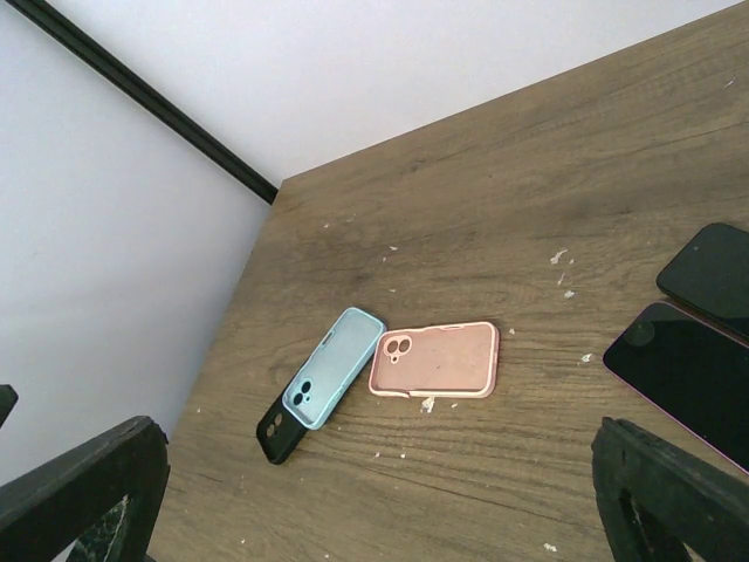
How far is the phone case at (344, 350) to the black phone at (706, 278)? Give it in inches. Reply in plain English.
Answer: Taking depth into account, the phone case at (344, 350) and the black phone at (706, 278) are 14.9 inches apart.
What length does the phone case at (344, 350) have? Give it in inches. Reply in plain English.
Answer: End to end, the phone case at (344, 350) spans about 6.0 inches.
